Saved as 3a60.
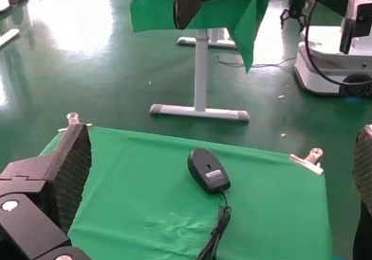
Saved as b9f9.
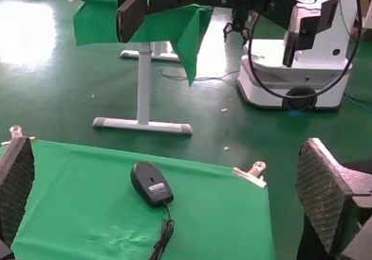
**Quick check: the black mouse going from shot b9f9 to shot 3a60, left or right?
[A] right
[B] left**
A

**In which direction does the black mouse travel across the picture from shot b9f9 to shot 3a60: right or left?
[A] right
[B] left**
A

